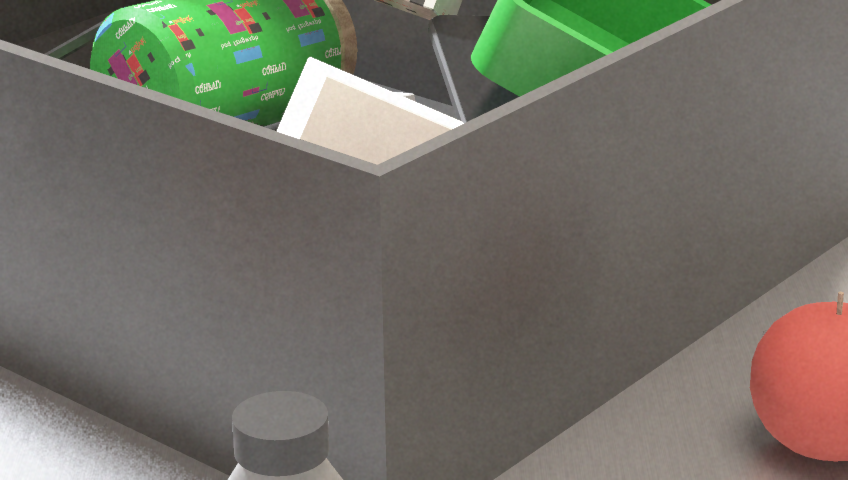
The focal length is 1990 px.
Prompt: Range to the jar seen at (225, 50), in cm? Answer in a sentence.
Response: I'd say 111.0 centimetres.

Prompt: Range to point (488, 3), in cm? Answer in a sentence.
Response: I'd say 120.8 centimetres.

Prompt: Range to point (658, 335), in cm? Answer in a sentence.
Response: I'd say 95.2 centimetres.

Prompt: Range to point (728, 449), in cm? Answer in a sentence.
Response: I'd say 89.2 centimetres.

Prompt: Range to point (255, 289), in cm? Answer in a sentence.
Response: I'd say 82.0 centimetres.

